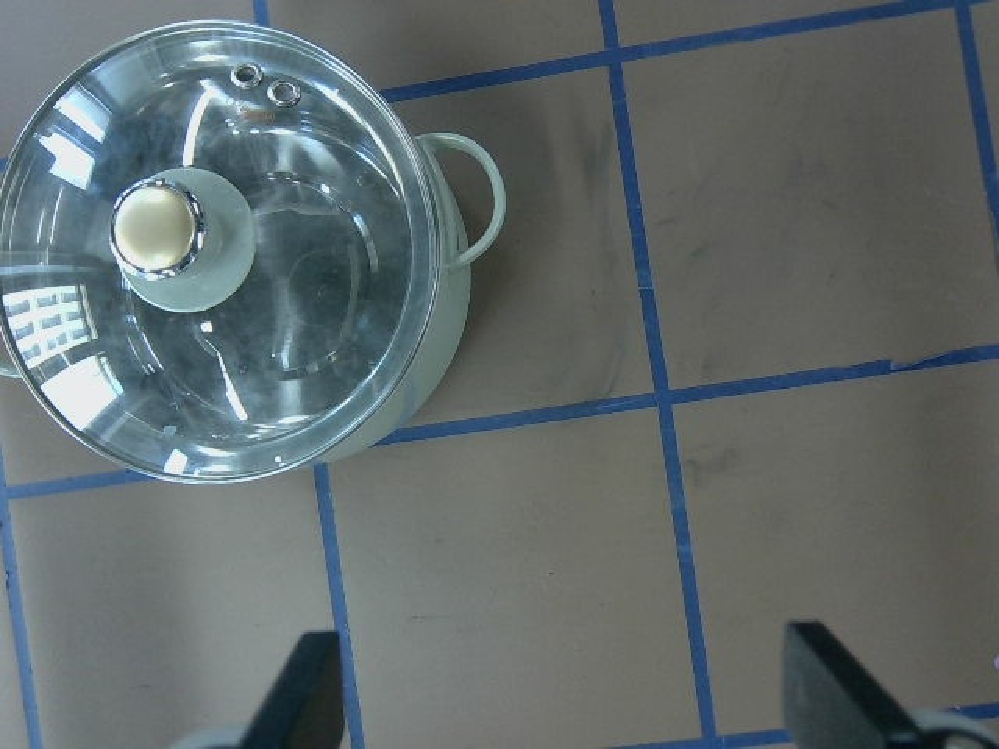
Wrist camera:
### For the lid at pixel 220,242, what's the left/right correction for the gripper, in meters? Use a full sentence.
Relative to the jaws, the side-to-side position of the lid at pixel 220,242 is 0.144 meters left.

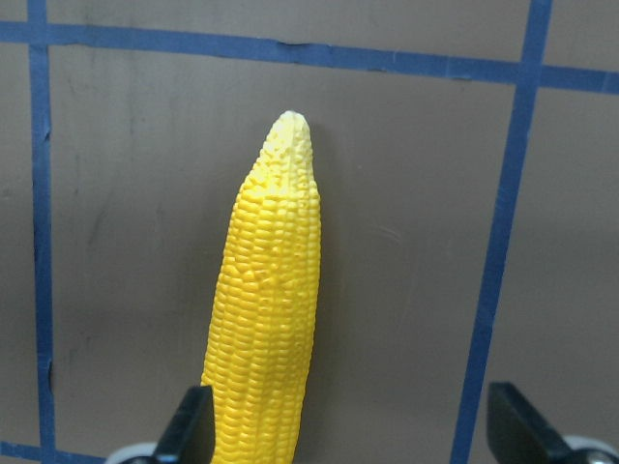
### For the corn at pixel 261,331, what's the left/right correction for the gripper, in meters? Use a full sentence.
Relative to the jaws, the side-to-side position of the corn at pixel 261,331 is 0.034 meters left.

